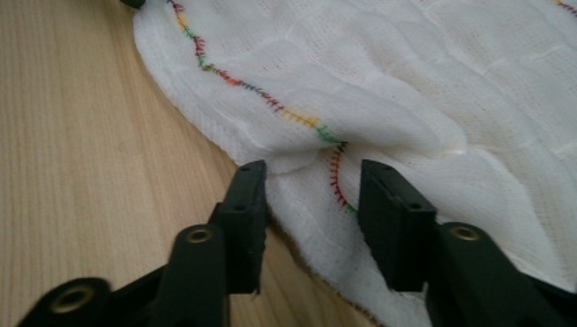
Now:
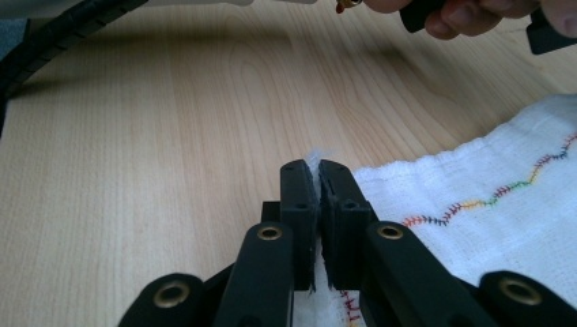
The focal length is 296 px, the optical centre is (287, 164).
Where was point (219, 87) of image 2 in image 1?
out of view
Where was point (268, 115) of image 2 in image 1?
out of view
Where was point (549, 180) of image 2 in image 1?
out of view
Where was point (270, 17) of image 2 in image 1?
out of view
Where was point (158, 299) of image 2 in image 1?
on the gripper
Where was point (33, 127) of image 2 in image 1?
out of view
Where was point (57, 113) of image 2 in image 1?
out of view
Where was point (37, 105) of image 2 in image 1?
out of view
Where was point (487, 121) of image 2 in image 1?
out of view
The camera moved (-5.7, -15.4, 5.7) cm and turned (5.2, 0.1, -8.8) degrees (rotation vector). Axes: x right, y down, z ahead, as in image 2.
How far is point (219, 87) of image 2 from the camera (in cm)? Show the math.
Match in image 1: out of view, so can't triangulate
Depth by eye ≈ 17.8 cm
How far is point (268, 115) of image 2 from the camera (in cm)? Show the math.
Match in image 1: out of view, so can't triangulate
Depth by eye ≈ 17.2 cm
